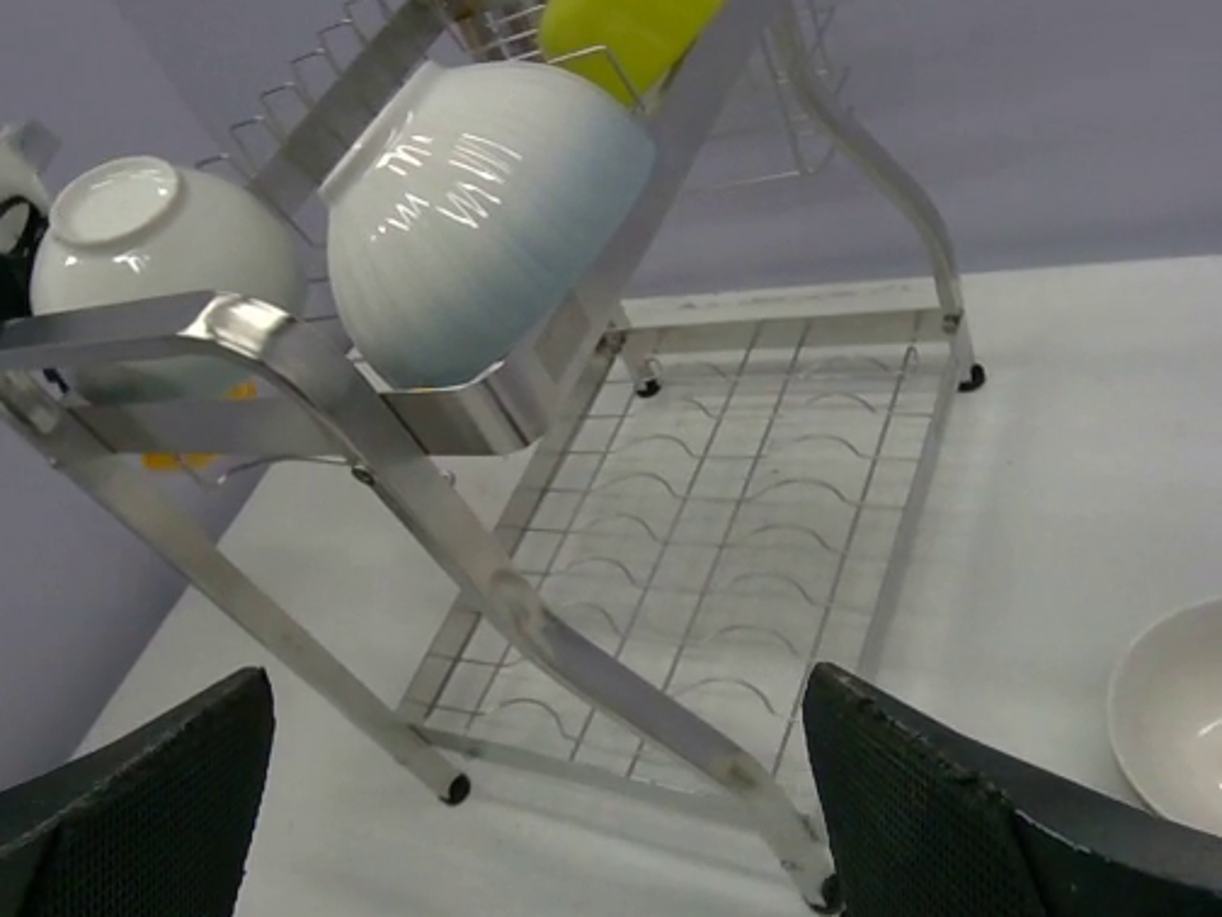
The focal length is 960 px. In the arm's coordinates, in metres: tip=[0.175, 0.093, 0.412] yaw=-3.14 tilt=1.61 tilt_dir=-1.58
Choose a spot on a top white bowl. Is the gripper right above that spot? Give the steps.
Top white bowl: at (144, 226)
Going straight down, the gripper lands: below the picture
Error right in the picture ≈ -0.171 m
Error up in the picture ≈ 0.250 m
Picture right, in the arm's axes = (cos(yaw), sin(yaw)) = (cos(-3.14), sin(-3.14)) = (-1.000, -0.002)
Picture up, in the arm's axes = (-sin(yaw), cos(yaw)) = (0.002, -1.000)
Move = error right × picture right + error up × picture up = -0.171 × (-1.000, -0.002) + 0.250 × (0.002, -1.000) = (0.172, -0.250) m
Goal = tip + move = (0.175, 0.093) + (0.172, -0.250) = (0.347, -0.157) m
Distance to move = √(0.172² + (-0.250)²) = 0.303 m
Lined up (within 0.02 m)? 0.303 ≥ 0.02, so no
